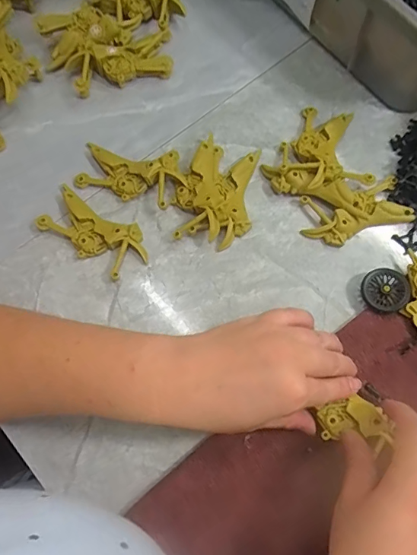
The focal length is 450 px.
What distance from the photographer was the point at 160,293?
1.232ft

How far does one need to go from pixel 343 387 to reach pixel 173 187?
8.99 inches

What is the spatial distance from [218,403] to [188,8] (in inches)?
17.35

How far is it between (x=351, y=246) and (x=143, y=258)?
18.2 centimetres

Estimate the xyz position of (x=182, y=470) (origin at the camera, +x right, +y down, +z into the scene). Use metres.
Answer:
(-0.019, 0.140, 0.319)

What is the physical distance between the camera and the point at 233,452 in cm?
32.2

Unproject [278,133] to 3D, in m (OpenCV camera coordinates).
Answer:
(0.068, -0.140, 0.439)

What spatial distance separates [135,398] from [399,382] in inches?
8.05

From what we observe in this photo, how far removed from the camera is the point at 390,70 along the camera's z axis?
0.417 m

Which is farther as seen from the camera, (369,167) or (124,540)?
(369,167)

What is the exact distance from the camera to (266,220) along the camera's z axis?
0.401 m

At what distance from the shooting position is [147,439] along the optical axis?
334 millimetres

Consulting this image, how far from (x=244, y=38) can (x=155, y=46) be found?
98 millimetres

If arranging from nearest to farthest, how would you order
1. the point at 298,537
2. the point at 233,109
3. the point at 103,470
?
the point at 298,537
the point at 103,470
the point at 233,109

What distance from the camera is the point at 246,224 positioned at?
394 millimetres

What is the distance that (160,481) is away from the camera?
1.049 ft

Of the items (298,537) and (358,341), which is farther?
(358,341)

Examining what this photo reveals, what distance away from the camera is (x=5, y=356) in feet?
0.893

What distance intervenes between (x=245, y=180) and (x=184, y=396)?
0.728 feet

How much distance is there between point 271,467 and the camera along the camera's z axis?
0.316 meters

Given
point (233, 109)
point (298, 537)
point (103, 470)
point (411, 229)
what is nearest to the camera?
point (298, 537)

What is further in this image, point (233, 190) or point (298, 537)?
point (233, 190)

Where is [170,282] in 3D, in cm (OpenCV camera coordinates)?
(-3.2, 0.4, 37.9)
